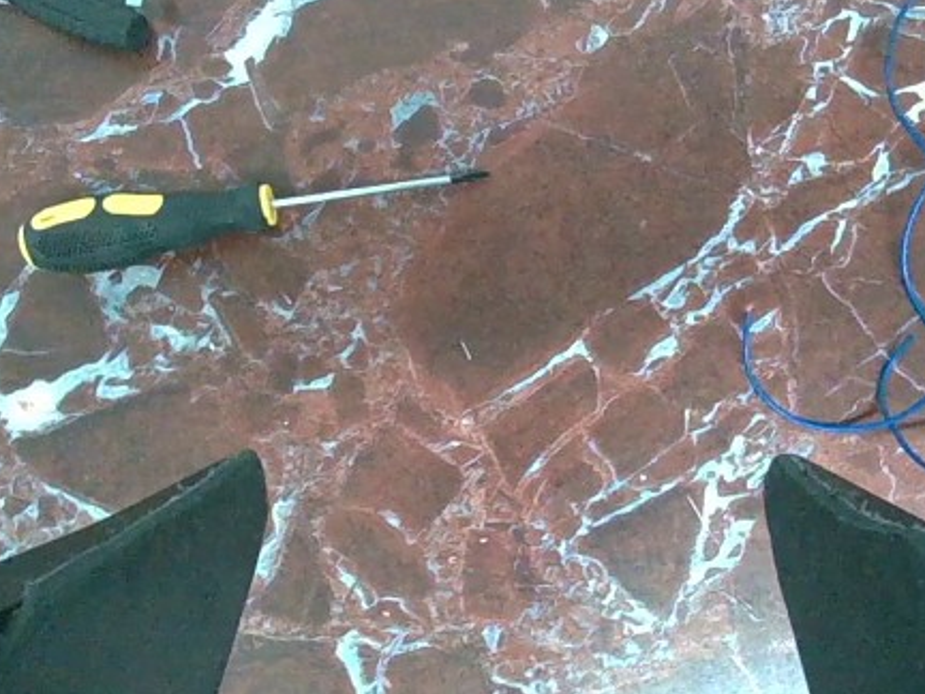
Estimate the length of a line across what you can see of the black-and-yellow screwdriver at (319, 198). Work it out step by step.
Real size ≈ 15.8 cm
Edge pixels: (19, 245), (487, 173)
Size in the image = √((487 − 19)² + (245 − 173)²) = 474 px
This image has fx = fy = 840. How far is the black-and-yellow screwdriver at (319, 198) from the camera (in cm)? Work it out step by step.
Distance from the camera = focal length × real size / size in the image = 840 × 15.8 / 474 = 28.0 cm
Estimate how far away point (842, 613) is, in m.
0.12
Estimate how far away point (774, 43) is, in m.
0.29
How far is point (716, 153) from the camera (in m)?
0.29
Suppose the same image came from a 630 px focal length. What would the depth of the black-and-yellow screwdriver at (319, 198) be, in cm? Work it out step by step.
Distance from the camera = focal length × real size / size in the image = 630 × 15.8 / 474 = 21.0 cm
